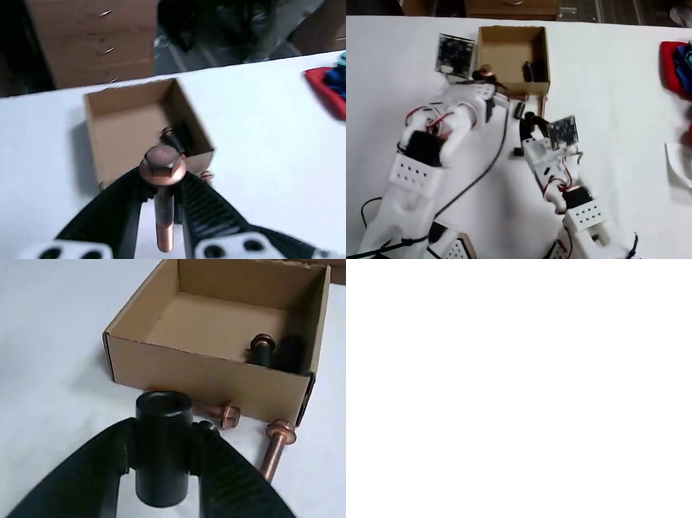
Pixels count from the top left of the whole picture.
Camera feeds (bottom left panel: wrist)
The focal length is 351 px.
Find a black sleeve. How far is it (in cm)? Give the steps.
Location: (163, 460)
Opposite edges: (160, 507), (164, 391)
Size in the image = sqrt((164 - 160)**2 + (507 - 391)**2) = 116 px
Real size ~ 4.5 cm
Depth = focal length * real size / size in the image = 351 * 4.5 / 116 = 13.6 cm
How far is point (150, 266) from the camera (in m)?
0.458
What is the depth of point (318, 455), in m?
0.243
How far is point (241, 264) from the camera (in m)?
0.359
